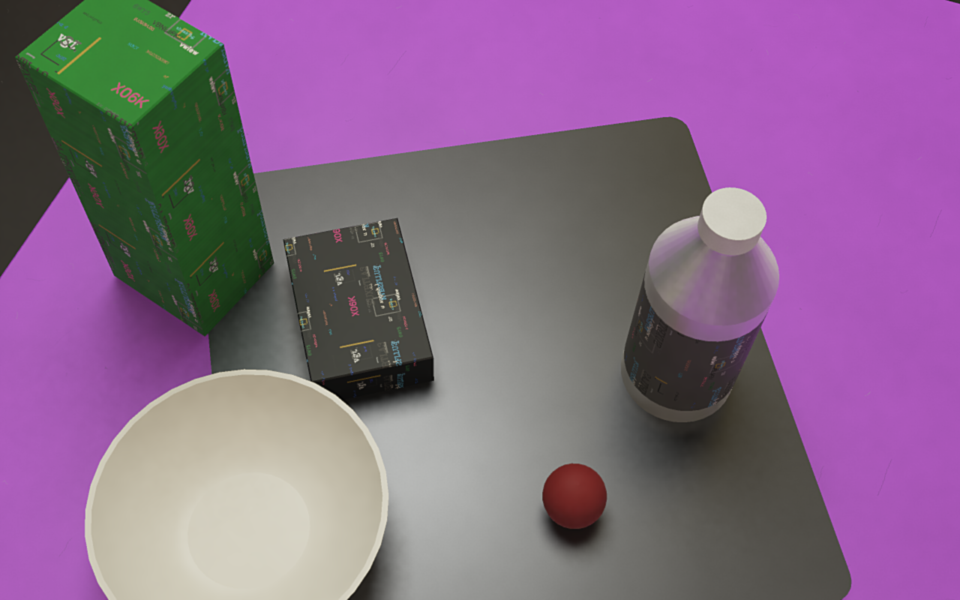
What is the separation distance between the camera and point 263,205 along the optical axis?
74.3 centimetres

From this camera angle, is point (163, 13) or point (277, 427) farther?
point (277, 427)

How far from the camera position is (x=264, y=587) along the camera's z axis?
61.4 cm

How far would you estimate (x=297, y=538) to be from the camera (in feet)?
2.060

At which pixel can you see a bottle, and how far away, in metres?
(700, 308), 0.575 metres

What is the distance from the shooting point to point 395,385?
2.213 ft

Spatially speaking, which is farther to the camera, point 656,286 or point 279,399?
point 279,399

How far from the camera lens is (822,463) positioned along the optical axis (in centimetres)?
66.3

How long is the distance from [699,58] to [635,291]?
20.0cm

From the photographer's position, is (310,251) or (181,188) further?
(310,251)

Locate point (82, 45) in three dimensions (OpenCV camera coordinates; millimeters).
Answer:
(-187, -119, 552)

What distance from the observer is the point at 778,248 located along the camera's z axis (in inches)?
29.04

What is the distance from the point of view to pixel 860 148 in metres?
0.780

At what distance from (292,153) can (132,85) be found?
229mm

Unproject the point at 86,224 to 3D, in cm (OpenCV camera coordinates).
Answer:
(-24.5, -4.7, 73.3)

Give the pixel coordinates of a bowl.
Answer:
[238, 495]

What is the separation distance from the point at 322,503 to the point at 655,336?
200 millimetres

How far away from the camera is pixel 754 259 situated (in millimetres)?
568

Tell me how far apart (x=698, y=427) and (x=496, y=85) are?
277mm
